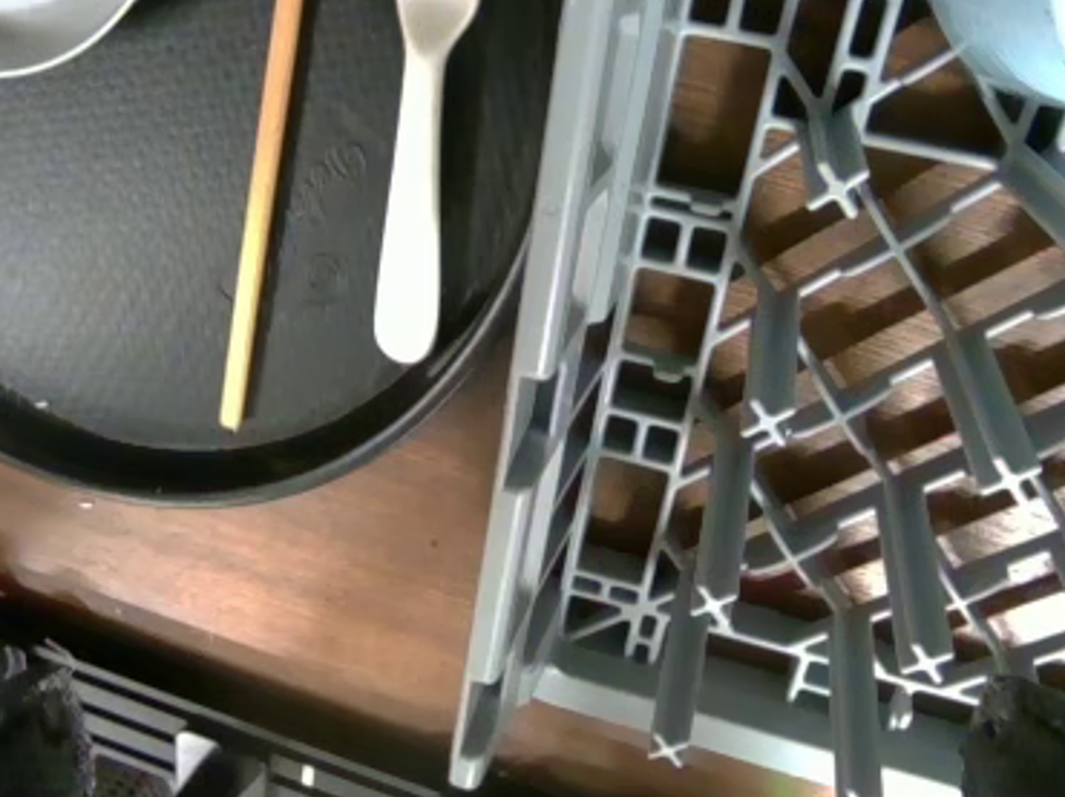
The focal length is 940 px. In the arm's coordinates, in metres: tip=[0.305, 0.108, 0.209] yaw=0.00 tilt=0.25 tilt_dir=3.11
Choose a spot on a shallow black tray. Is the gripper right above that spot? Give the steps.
Shallow black tray: pixel (24, 240)
Going straight down, the gripper lands at: (696, 230)
Gap right in the image: about -0.255 m
Gap up in the image: about -0.027 m
Image right, in the arm's axes = (cos(yaw), sin(yaw)) = (cos(0.00), sin(0.00)) = (1.000, 0.000)
Image up, in the arm's axes = (-sin(yaw), cos(yaw)) = (0.000, 1.000)
Move = gap right * image right + gap up * image up = -0.255 * (1.000, 0.000) + (-0.027) * (0.000, 1.000) = (-0.255, -0.027) m
Target = tip + move = (0.305, 0.108) + (-0.255, -0.027) = (0.050, 0.081) m
Length of the move = sqrt((-0.255)^2 + (-0.027)^2) = 0.256 m
Lined up (within 0.02 m)? 0.256 >= 0.02, so no
